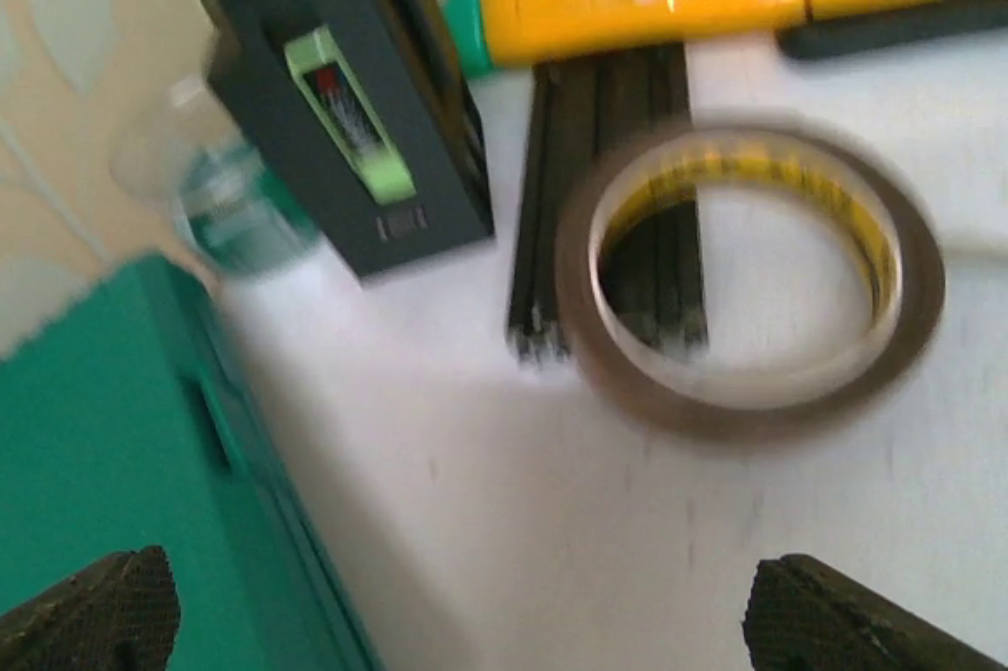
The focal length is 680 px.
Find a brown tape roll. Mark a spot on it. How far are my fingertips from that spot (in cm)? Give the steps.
Where the fingertips would meet: pixel (467, 594), depth ≈ 9.5 cm
Brown tape roll: pixel (638, 178), depth ≈ 20.1 cm
Forward = object depth - fingertip depth = 20.1 - 9.5 = 10.6 cm
Right of the fingertips ≈ 5.2 cm
Down from the fingertips ≈ -8.7 cm
Distance = √(forward² + right² + down²) = √(10.6² + 5.2² + (-8.7)²) = 14.7 cm
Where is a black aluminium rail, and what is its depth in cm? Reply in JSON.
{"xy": [596, 99], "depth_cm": 25.6}
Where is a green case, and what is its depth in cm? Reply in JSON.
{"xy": [117, 435], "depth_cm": 21.2}
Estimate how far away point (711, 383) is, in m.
0.171
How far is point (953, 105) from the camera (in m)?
0.218
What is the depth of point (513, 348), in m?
0.222
